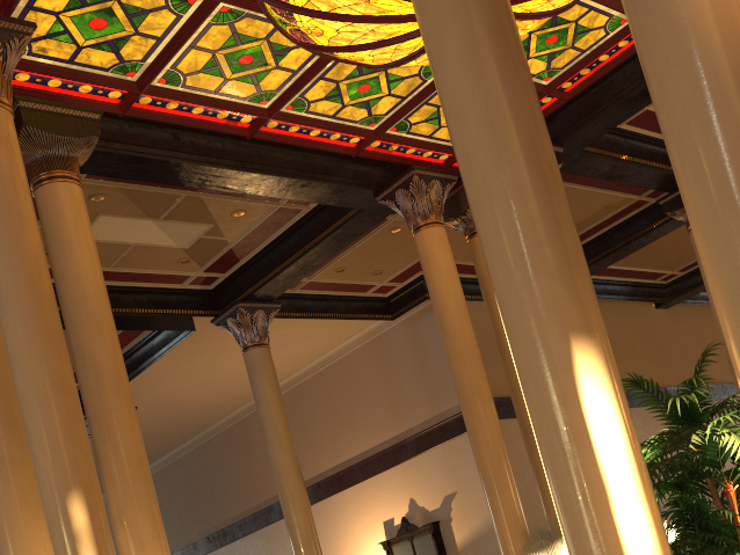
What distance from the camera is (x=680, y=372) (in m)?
18.6

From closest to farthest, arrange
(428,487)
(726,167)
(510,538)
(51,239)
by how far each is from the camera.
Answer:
1. (726,167)
2. (51,239)
3. (510,538)
4. (428,487)

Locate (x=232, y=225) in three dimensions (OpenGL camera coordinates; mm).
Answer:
(-1507, 531, -11870)

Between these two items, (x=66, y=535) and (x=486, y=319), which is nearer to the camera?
(x=66, y=535)

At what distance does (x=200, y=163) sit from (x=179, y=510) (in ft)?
43.2

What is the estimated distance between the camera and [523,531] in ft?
32.1

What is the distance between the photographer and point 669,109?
10.3 ft

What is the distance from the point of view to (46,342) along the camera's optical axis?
264 inches

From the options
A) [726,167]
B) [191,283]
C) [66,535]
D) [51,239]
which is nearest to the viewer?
[726,167]

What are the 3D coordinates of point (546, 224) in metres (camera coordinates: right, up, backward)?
(0.61, 0.19, -3.60)

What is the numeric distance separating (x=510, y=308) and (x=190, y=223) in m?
8.35

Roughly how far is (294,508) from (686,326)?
10.0 m

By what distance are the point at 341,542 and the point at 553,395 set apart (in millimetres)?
14594

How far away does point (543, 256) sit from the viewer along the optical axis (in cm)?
355

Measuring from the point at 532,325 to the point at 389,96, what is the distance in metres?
6.81

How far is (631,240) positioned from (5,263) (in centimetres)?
1006

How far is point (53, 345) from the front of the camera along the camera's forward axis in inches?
264

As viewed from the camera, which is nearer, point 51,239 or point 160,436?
point 51,239

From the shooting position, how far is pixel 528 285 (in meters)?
3.54

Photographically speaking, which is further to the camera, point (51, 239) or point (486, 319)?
point (486, 319)

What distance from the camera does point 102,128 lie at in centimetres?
924

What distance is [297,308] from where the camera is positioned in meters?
14.4

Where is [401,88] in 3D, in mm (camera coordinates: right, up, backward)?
(293, 1705, -9976)
